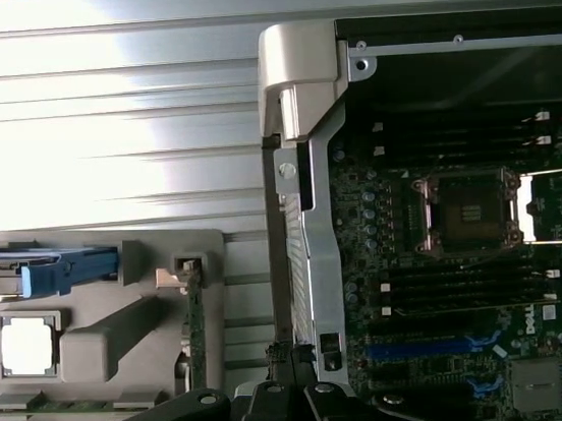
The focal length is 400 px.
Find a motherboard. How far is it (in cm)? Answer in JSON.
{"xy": [464, 207], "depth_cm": 35.1}
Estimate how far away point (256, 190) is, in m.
0.368
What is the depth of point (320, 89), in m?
0.203
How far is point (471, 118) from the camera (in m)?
0.347
